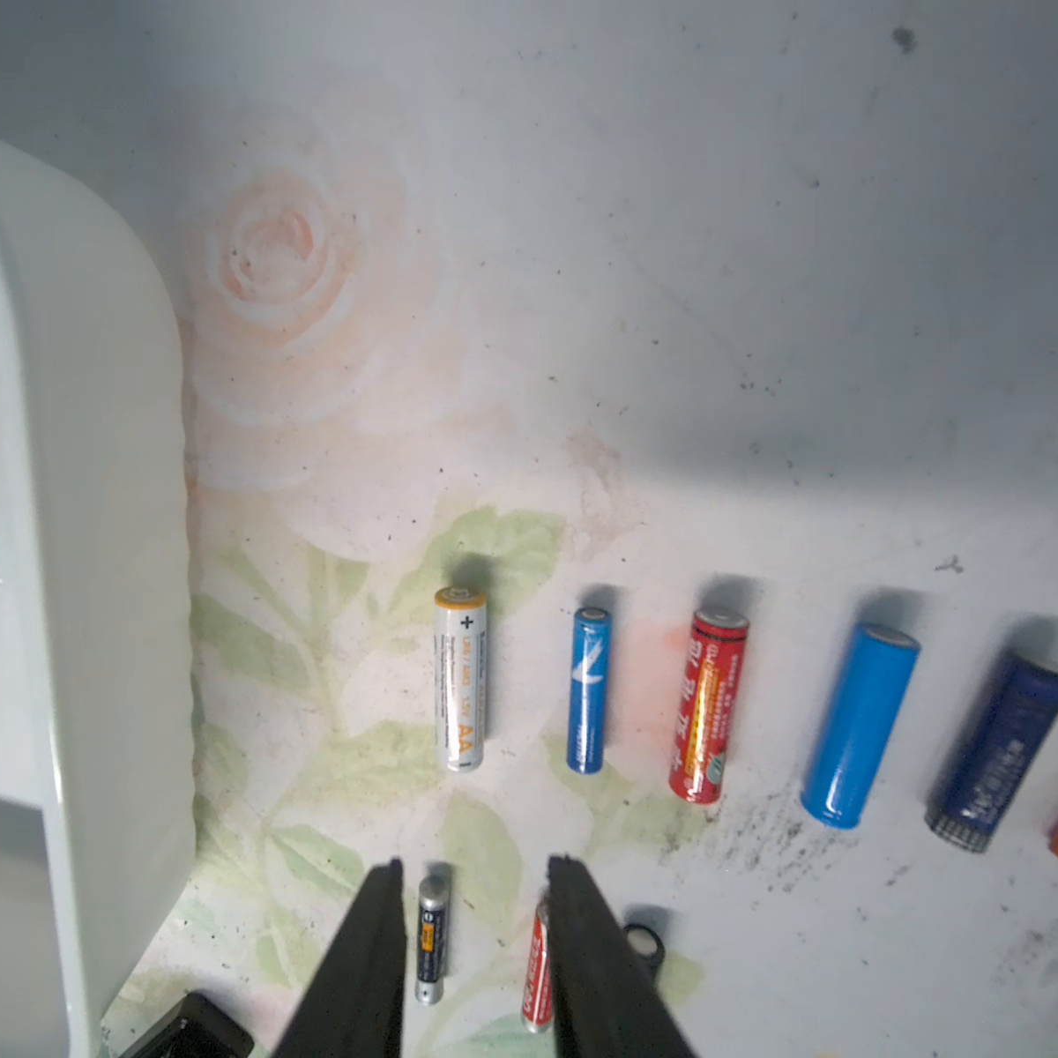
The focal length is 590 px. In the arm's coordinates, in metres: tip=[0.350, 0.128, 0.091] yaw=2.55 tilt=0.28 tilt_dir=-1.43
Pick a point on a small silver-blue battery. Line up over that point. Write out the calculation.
Small silver-blue battery: pixel (591, 633)
Going straight down, the gripper lands at: (514, 660)
Gap right in the image ≈ 0.021 m
Gap up in the image ≈ 0.013 m
Image right, in the arm's axes = (cos(yaw), sin(yaw)) = (cos(2.55), sin(2.55)) = (-0.830, 0.558)
Image up, in the arm's axes = (-sin(yaw), cos(yaw)) = (-0.558, -0.830)
Move = gap right * image right + gap up * image up = 0.021 * (-0.830, 0.558) + 0.013 * (-0.558, -0.830) = (-0.025, 0.001) m
Target = tip + move = (0.350, 0.128) + (-0.025, 0.001) = (0.325, 0.129) m
Length of the move = sqrt((-0.025)^2 + 0.001^2) = 0.025 m
Lined up to begin with (within 0.02 m)? 0.025 >= 0.02, so no
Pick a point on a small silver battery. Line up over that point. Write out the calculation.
Small silver battery: pixel (462, 607)
Going straight down, the gripper lands at: (514, 660)
Gap right in the image ≈ -0.013 m
Gap up in the image ≈ 0.018 m
Image right, in the arm's axes = (cos(yaw), sin(yaw)) = (cos(2.55), sin(2.55)) = (-0.830, 0.558)
Image up, in the arm's axes = (-sin(yaw), cos(yaw)) = (-0.558, -0.830)
Move = gap right * image right + gap up * image up = -0.013 * (-0.830, 0.558) + 0.018 * (-0.558, -0.830) = (0.001, -0.022) m
Target = tip + move = (0.350, 0.128) + (0.001, -0.022) = (0.351, 0.106) m
Length of the move = sqrt(0.001^2 + (-0.022)^2) = 0.022 m
Lined up to begin with (within 0.02 m)? 0.022 >= 0.02, so no
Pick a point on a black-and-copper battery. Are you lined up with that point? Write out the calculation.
Black-and-copper battery: pixel (432, 890)
Going straight down, the gripper lands at: (514, 660)
Gap right in the image ≈ -0.024 m
Gap up in the image ≈ -0.077 m
Image right, in the arm's axes = (cos(yaw), sin(yaw)) = (cos(2.55), sin(2.55)) = (-0.830, 0.558)
Image up, in the arm's axes = (-sin(yaw), cos(yaw)) = (-0.558, -0.830)
Move = gap right * image right + gap up * image up = -0.024 * (-0.830, 0.558) + (-0.077) * (-0.558, -0.830) = (0.063, 0.051) m
Target = tip + move = (0.350, 0.128) + (0.063, 0.051) = (0.413, 0.179) m
Length of the move = sqrt(0.063^2 + 0.051^2) = 0.081 m
Lined up (within 0.02 m)? 0.081 >= 0.02, so no
